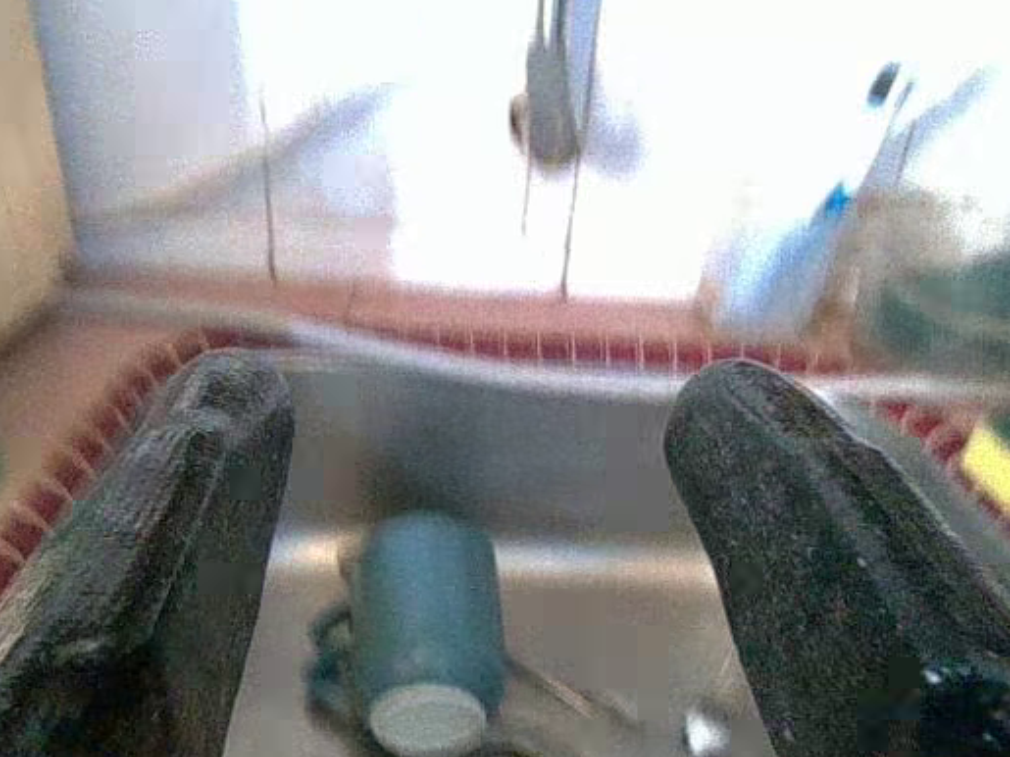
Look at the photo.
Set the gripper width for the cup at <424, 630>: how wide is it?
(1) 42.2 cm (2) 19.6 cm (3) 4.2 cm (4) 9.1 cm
4
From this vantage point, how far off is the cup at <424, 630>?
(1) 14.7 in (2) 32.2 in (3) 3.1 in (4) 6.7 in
1
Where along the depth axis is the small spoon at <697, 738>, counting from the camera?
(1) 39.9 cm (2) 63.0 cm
1
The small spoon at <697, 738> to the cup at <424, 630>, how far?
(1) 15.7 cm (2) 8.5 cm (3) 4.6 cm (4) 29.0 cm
1
